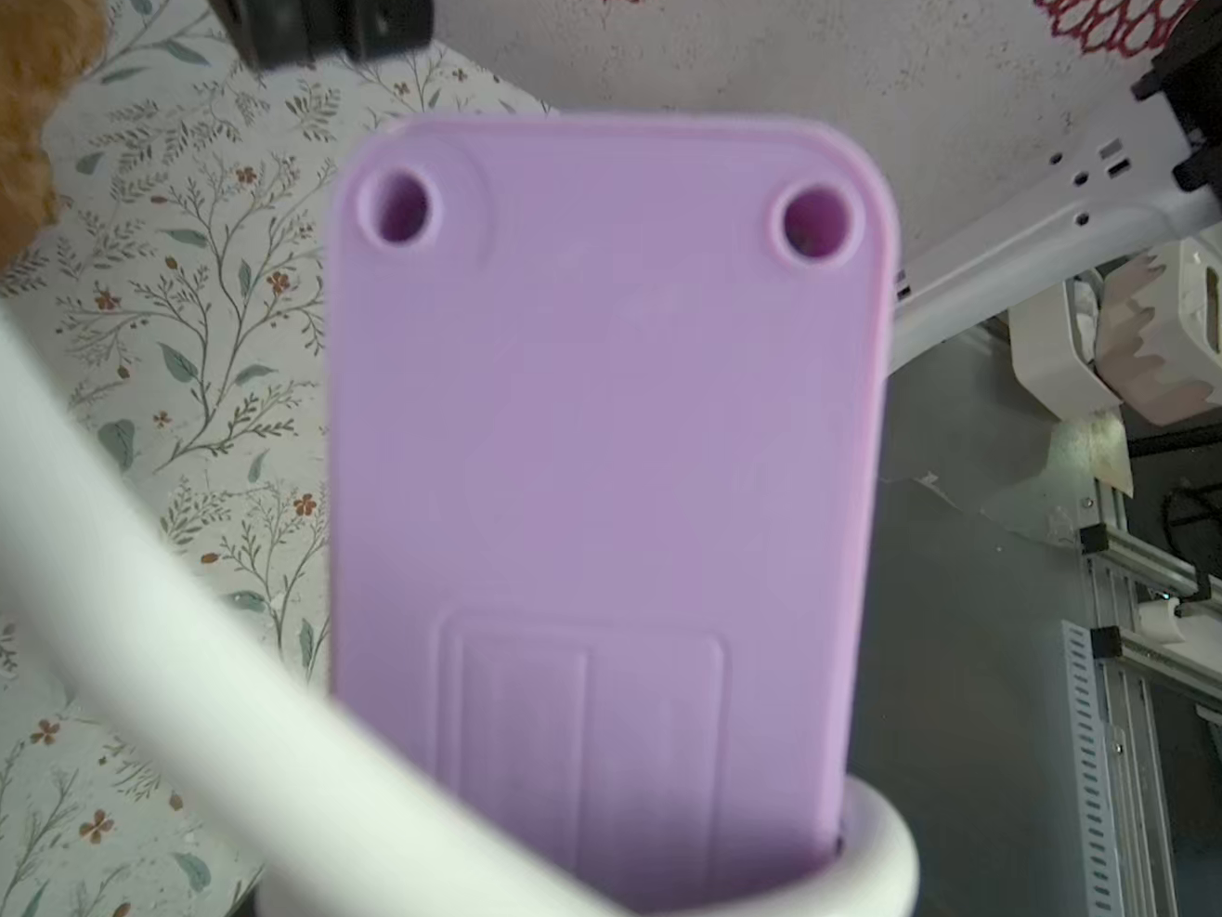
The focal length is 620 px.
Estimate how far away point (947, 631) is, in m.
0.572
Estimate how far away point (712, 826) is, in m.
0.063
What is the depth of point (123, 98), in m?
0.452
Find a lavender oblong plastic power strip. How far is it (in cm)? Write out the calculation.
Pixel: (608, 393)
Edges: (333, 504), (868, 521)
Size in the image = √((868 - 333)² + (521 - 504)²) = 535 px
Actual size ≈ 5.1 cm
Depth = focal length × actual size / size in the image = 620 × 5.1 / 535 = 5.9 cm
